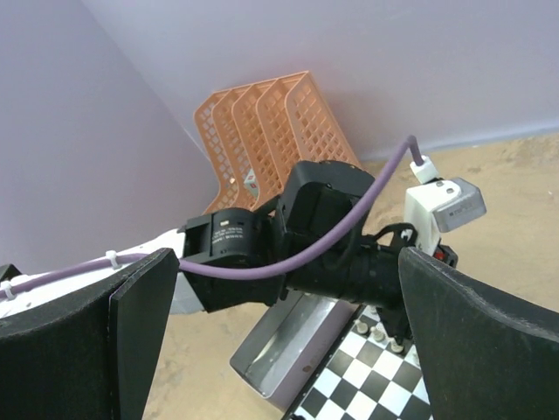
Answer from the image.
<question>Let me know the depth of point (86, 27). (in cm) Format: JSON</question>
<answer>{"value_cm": 90.2}</answer>
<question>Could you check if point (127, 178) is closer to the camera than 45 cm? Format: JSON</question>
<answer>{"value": false}</answer>
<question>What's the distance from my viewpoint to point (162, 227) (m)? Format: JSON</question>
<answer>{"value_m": 1.016}</answer>
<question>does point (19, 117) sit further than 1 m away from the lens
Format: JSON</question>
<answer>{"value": false}</answer>
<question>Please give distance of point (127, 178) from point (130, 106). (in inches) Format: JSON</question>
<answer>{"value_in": 7.4}</answer>
